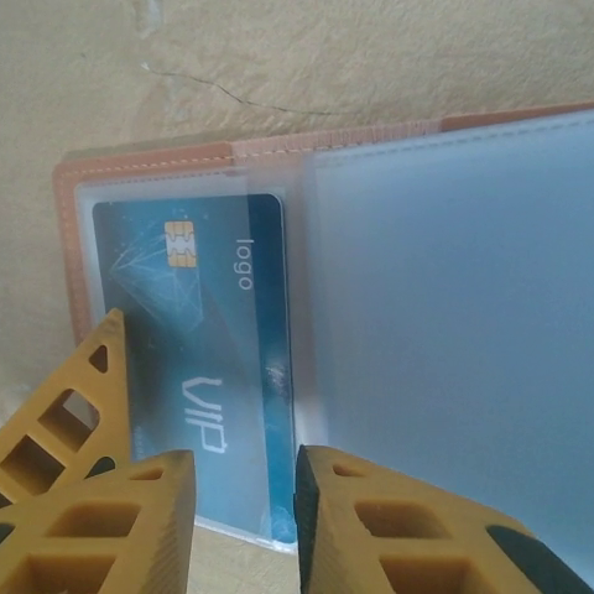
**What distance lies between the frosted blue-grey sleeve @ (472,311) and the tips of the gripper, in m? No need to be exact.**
approximately 0.05m

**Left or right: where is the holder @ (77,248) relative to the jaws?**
left

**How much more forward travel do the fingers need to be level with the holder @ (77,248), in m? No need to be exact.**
approximately 0.06m

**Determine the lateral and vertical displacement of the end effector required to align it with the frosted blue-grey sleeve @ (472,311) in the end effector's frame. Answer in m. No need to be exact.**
right: 0.04m, up: 0.03m

